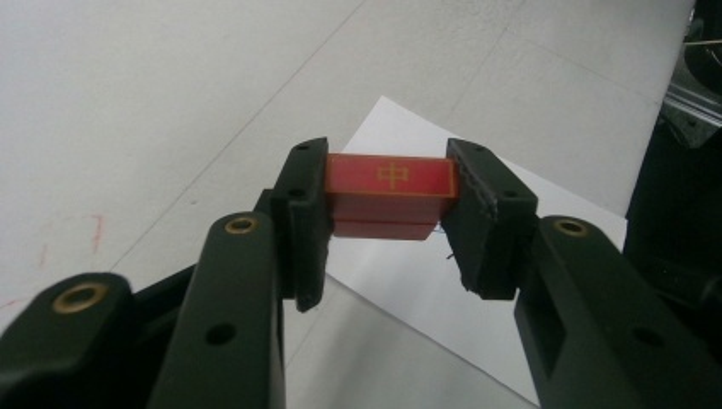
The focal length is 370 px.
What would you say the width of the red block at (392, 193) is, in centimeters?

roughly 3.4 cm

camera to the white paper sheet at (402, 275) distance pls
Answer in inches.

roughly 6.9 in

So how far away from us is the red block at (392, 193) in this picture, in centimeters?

roughly 10.0 cm

